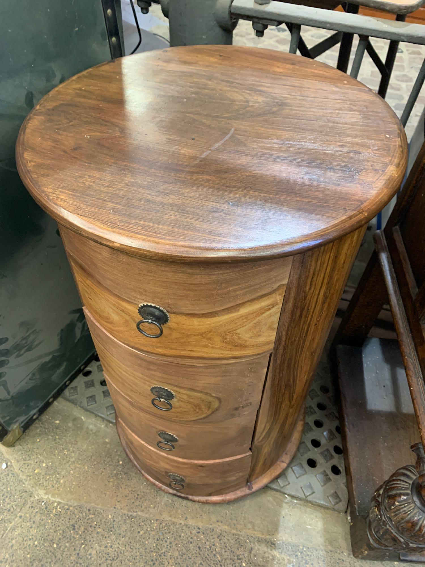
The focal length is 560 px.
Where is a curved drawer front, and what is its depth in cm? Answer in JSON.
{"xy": [186, 306], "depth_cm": 74.6}
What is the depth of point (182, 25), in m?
1.118
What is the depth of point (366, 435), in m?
1.270
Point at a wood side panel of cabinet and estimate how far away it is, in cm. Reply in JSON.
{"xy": [300, 343], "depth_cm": 87.7}
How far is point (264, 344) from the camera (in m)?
0.816
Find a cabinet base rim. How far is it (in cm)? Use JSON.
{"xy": [235, 493], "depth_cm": 120.3}
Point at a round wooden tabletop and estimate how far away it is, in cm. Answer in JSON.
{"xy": [212, 153], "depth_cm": 77.8}
